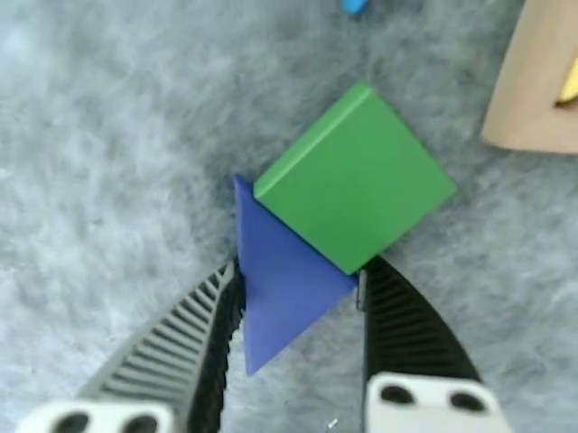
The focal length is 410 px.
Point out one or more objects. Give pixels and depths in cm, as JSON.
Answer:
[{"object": "tray", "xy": [533, 89], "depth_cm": 8.5}, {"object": "dark blue triangle", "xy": [281, 280], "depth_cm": 11.0}, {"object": "green square", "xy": [354, 189], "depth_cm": 9.5}]

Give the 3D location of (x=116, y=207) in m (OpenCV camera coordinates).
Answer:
(-0.044, -0.004, 0.105)

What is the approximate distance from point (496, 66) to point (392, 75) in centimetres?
2.2

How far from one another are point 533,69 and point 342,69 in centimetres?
3.9

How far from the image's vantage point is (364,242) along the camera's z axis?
4.06 inches

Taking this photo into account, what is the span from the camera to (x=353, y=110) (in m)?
0.085

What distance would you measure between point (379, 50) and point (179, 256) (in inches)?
2.86

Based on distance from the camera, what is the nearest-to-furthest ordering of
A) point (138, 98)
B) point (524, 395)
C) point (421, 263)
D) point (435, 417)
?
1. point (435, 417)
2. point (138, 98)
3. point (421, 263)
4. point (524, 395)

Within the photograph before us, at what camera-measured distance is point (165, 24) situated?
0.084 metres

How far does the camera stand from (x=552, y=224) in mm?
109

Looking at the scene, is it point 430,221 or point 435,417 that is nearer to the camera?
point 435,417

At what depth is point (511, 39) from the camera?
86 mm

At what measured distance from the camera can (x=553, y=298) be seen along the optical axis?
12.1cm

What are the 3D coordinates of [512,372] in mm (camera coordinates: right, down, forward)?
(75, 51, 138)

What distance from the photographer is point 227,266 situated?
11.2 cm

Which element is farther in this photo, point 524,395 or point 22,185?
point 524,395

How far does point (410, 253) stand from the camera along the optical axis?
11.3 centimetres

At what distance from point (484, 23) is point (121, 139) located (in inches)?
3.28
